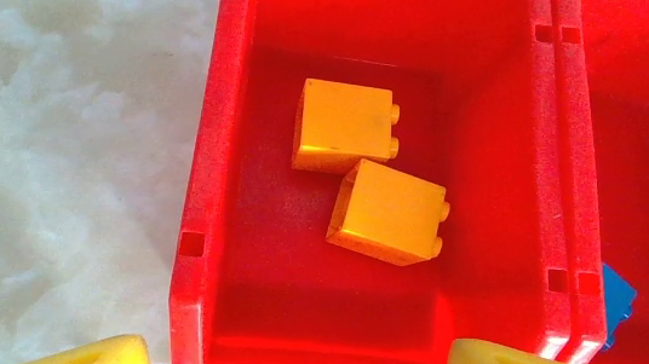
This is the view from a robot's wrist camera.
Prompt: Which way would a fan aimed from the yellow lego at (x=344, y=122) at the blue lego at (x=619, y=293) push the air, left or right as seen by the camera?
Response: Right

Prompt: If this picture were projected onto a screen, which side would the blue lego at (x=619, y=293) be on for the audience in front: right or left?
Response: Right

